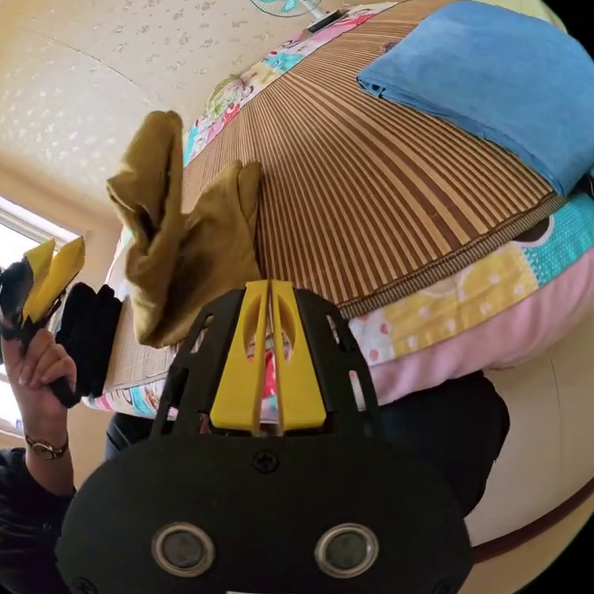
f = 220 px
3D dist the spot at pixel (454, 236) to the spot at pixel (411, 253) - 41 mm.
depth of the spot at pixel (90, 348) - 532 mm.
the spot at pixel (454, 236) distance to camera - 161 mm.
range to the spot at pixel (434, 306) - 159 mm.
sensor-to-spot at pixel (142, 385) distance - 364 mm.
